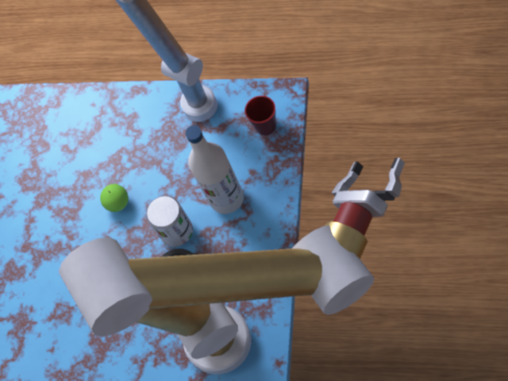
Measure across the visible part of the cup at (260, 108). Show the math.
True size ≈ 8.5 cm
Edge pixels: (260, 95), (260, 134)
Size in the image = 134 - 95 = 39 px
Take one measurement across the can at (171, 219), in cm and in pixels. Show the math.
True size ≈ 7.1 cm
Edge pixels: (156, 231), (184, 210)
Size in the image = √((184 - 156)² + (231 - 210)²) = 35 px
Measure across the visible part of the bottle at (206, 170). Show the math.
True size ≈ 7.3 cm
Edge pixels: (194, 177), (227, 160)
Size in the image = √((227 - 194)² + (177 - 160)²) = 37 px
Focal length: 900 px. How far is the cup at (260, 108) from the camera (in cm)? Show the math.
Distance from the camera = focal length · true size / size in the image = 900 · 8.5 / 39 = 196.2 cm
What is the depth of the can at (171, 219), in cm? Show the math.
Distance from the camera = focal length · true size / size in the image = 900 · 7.1 / 35 = 182.6 cm
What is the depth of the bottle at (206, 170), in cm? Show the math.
Distance from the camera = focal length · true size / size in the image = 900 · 7.3 / 37 = 177.6 cm
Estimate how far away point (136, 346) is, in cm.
184.2
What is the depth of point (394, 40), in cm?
291.0
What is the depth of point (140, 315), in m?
1.38
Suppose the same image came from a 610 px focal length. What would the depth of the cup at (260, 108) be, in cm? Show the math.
Distance from the camera = focal length · true size / size in the image = 610 · 8.5 / 39 = 132.9 cm
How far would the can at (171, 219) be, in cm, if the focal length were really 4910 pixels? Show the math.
Distance from the camera = focal length · true size / size in the image = 4910 · 7.1 / 35 = 996.0 cm
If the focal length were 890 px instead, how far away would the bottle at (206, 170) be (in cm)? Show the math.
Distance from the camera = focal length · true size / size in the image = 890 · 7.3 / 37 = 175.6 cm
